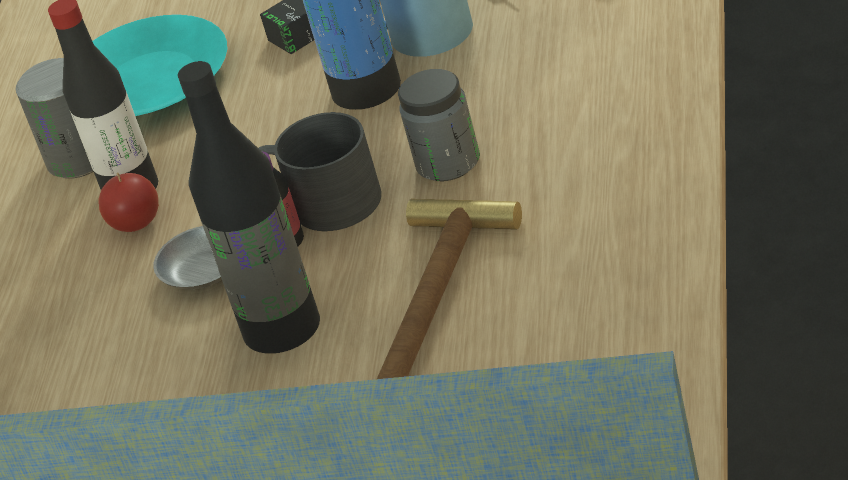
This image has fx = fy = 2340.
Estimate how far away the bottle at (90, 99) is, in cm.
230.0
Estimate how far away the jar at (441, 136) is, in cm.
231.9
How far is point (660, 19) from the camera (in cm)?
247.1
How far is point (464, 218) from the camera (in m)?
2.245
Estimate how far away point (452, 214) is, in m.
2.251
